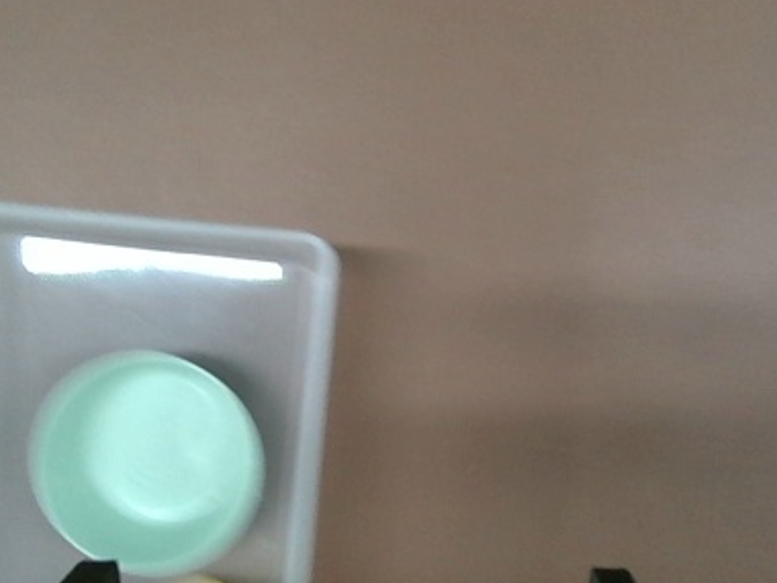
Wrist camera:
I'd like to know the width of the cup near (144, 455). about 129mm
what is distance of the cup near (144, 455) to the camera about 477mm
